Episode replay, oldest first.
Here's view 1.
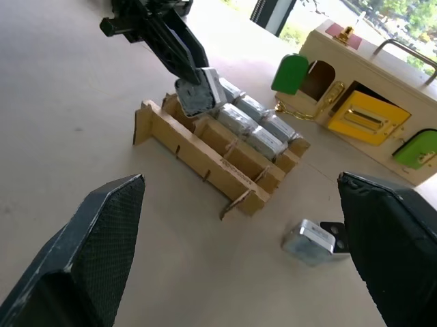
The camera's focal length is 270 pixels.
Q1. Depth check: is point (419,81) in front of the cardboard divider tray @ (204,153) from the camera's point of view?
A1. no

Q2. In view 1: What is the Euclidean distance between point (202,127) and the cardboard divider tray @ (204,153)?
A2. about 0.03 metres

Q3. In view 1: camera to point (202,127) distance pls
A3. about 0.32 metres

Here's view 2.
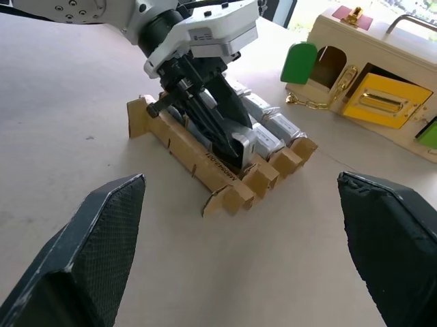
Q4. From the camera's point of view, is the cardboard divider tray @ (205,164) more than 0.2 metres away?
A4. yes

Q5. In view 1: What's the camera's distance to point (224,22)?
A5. about 0.65 metres

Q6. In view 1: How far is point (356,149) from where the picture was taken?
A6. about 0.49 metres

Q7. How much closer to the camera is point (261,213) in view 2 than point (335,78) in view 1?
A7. 0.12 metres

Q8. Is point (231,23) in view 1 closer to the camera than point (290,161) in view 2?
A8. no

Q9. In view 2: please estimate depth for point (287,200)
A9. about 0.33 metres

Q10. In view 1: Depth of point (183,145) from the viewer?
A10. about 0.32 metres

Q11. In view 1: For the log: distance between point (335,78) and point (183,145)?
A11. about 0.28 metres

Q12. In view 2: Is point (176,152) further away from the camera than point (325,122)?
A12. no

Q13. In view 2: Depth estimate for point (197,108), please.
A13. about 0.26 metres

